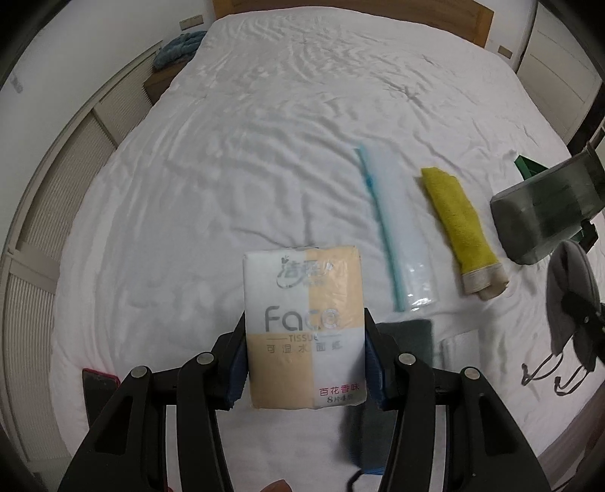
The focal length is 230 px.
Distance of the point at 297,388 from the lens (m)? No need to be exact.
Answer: The camera is 0.08 metres from the point at 297,388.
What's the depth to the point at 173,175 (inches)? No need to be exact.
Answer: The camera is 12 inches from the point at 173,175.
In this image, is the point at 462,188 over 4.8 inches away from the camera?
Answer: yes
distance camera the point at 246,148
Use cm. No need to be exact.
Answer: It's about 32 centimetres away.
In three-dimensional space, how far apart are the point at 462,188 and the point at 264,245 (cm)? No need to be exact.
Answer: Looks like 28 centimetres.
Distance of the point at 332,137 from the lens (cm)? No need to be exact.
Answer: Roughly 33 centimetres.
